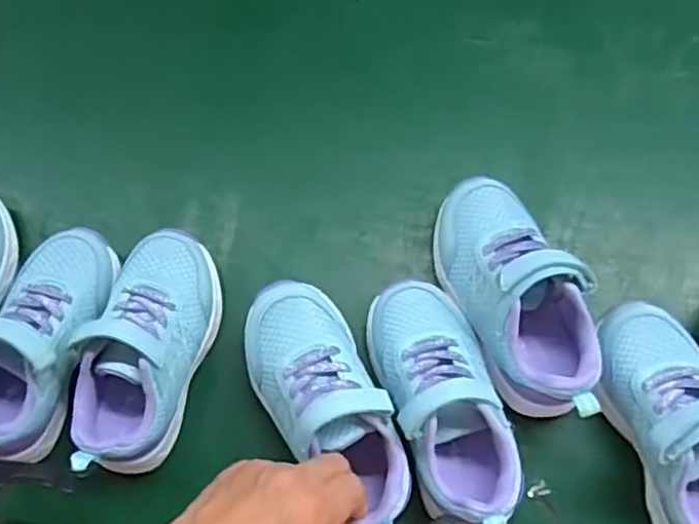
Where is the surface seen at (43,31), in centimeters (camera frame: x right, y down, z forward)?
(-26.7, -20.2, 57.3)

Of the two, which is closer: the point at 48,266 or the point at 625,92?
the point at 48,266

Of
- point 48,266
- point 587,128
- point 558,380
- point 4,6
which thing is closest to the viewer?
point 558,380

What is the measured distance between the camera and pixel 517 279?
1.365ft

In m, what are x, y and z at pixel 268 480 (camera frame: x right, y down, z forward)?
(-0.041, 0.112, 0.342)

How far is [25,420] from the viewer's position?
0.42 meters

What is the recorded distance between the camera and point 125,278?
0.45m

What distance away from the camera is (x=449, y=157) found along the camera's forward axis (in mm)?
521

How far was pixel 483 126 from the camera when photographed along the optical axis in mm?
526

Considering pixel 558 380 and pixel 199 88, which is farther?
pixel 199 88

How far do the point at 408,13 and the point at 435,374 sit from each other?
0.31 metres

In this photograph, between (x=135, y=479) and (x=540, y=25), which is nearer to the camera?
(x=135, y=479)

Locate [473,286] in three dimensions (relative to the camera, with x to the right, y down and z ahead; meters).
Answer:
(0.082, 0.016, 0.449)

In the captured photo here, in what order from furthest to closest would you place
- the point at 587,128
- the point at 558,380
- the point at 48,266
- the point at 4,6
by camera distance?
the point at 4,6 > the point at 587,128 > the point at 48,266 > the point at 558,380

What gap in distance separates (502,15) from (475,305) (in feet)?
0.83

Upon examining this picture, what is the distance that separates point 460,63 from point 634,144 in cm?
14.7

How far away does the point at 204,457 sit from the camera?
45.7 cm

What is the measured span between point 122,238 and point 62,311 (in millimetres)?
85

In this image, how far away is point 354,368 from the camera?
1.352 ft

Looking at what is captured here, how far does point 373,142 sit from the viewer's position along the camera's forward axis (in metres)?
0.53

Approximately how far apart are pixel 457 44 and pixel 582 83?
0.10 m

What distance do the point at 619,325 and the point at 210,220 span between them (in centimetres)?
29.9

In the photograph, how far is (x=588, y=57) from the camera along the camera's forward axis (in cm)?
53.8
